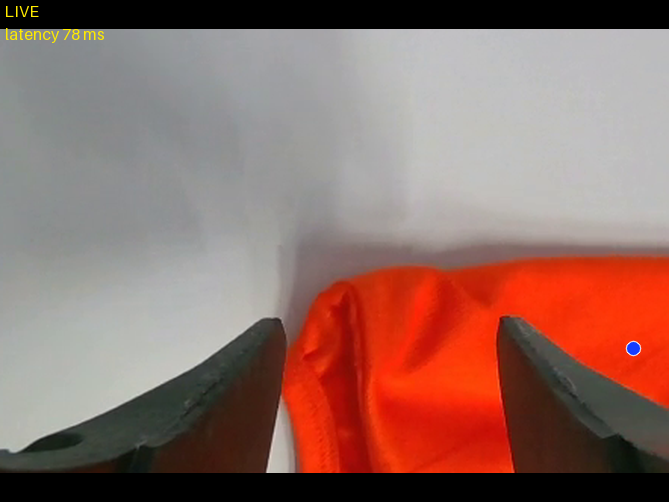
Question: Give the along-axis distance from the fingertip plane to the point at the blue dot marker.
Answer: 1.9 in ahead.

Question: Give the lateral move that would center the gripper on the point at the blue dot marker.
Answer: I'd say 4.1 in to the right.

